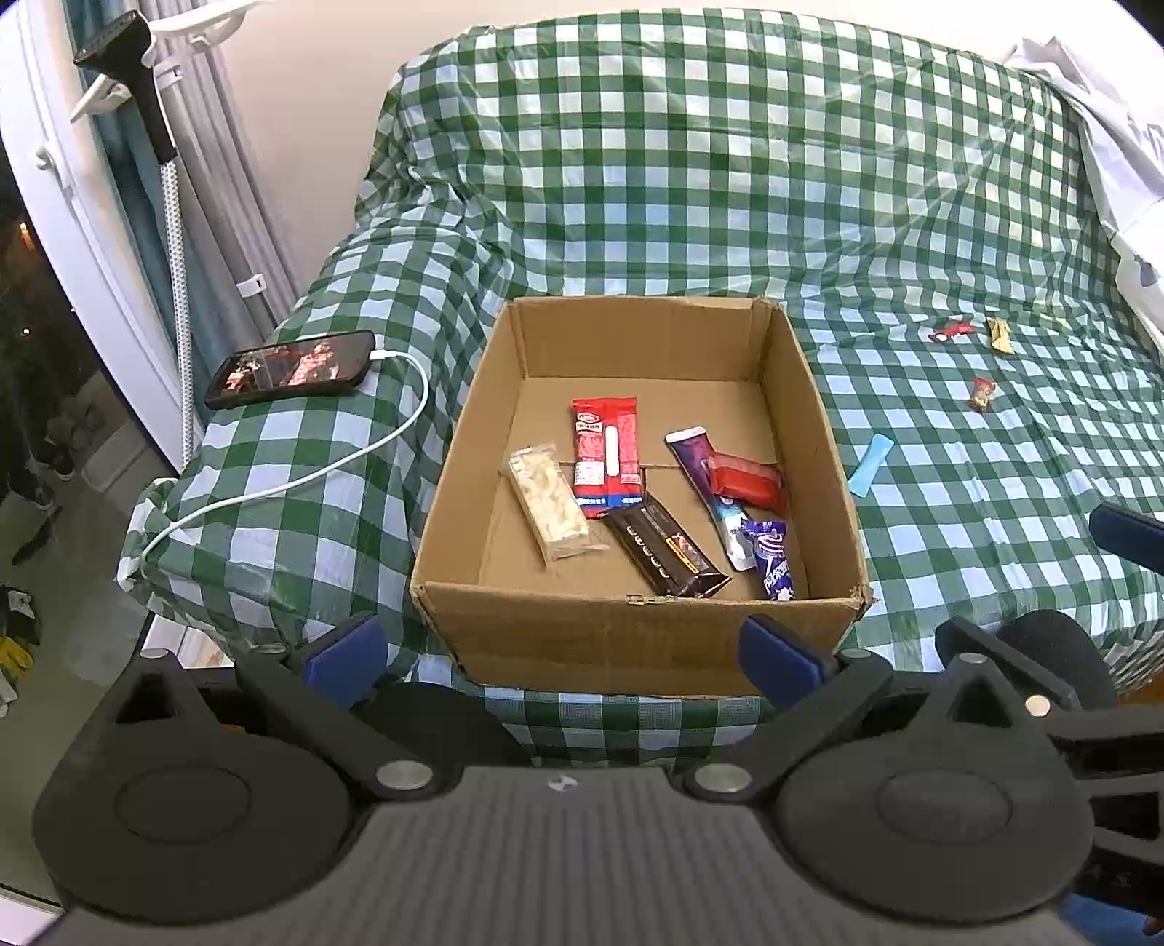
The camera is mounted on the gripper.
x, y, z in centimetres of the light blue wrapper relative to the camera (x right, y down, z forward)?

(30.9, -2.3, 49.1)

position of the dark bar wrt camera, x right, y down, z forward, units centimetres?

(7.6, 4.8, 40.7)

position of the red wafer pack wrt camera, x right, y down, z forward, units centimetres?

(3.5, -2.9, 48.5)

